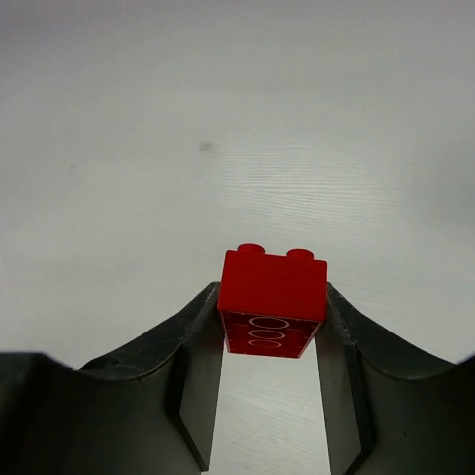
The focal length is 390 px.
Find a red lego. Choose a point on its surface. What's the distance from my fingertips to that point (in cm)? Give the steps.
Where the fingertips would meet: at (268, 290), depth: about 14.9 cm
Red lego: at (272, 295), depth: about 11.8 cm
Ahead = object depth - fingertip depth = 11.8 - 14.9 = -3.1 cm
Right of the fingertips: about 0.1 cm
Down from the fingertips: about -0.3 cm
Straight-line distance = sqrt(ahead^2 + right^2 + down^2) = sqrt((-3.1)^2 + 0.1^2 + (-0.3)^2) = 3.1 cm
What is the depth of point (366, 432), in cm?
6.4
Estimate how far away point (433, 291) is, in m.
0.301
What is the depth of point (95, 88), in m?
0.491
